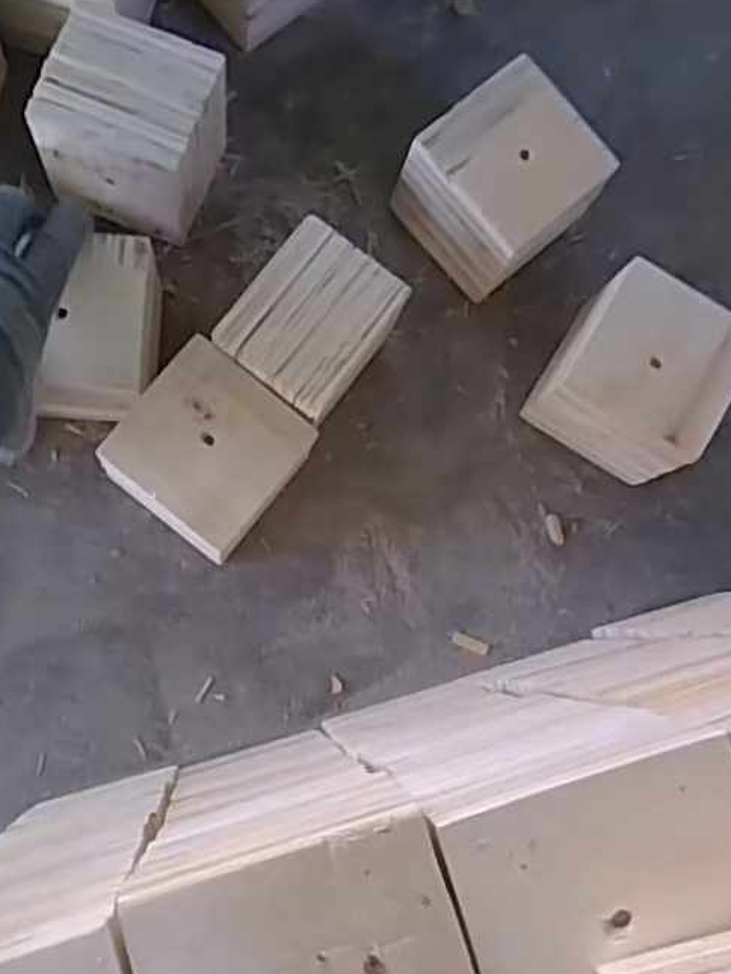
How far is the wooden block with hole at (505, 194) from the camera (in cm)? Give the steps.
Opposite edges: (420, 245), (577, 110)
Physical size ≈ 13.2 cm
Size in pixels = √((577 − 420)² + (245 − 110)²) = 207 px
Focal length ≈ 850 px
Depth = focal length × physical size / size in pixels = 850 × 13.2 / 207 = 54.2 cm
